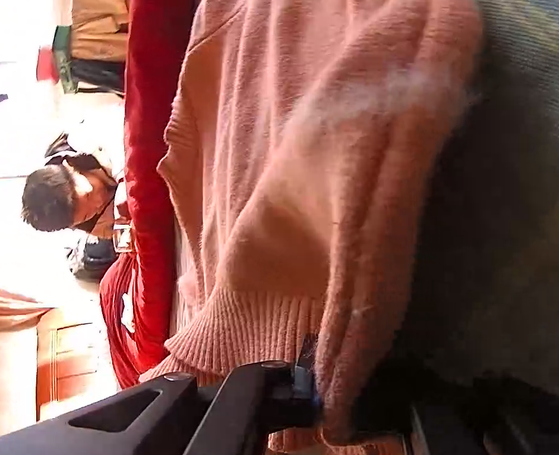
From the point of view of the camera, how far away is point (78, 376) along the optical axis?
159.3 cm

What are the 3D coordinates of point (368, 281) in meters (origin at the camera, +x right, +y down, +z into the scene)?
(0.016, 0.010, 0.080)

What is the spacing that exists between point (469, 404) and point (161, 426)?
5.8 cm

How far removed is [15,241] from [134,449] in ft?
8.786

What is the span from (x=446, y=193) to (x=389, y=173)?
0.030 metres

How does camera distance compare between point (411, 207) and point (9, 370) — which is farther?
point (9, 370)

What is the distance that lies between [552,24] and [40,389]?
1918mm

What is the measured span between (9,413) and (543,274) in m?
1.963

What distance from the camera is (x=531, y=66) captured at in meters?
0.071

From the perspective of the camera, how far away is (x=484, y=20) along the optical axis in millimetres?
72

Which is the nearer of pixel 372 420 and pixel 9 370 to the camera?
pixel 372 420

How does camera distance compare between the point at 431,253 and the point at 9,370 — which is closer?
the point at 431,253

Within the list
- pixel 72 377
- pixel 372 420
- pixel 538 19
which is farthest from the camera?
pixel 72 377

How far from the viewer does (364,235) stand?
79 mm

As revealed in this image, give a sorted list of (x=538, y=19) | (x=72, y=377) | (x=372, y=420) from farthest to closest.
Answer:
(x=72, y=377) → (x=372, y=420) → (x=538, y=19)

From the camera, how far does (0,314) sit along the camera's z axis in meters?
1.684

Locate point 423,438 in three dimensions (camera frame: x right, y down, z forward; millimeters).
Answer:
(23, 34, 63)

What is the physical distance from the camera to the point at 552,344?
7.2 cm

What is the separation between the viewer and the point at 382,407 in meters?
0.086

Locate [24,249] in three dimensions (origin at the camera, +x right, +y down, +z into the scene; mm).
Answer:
(-1461, 110, 2221)

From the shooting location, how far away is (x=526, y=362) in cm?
7.8

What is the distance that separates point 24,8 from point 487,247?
2495 mm

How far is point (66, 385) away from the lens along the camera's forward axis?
1560 mm
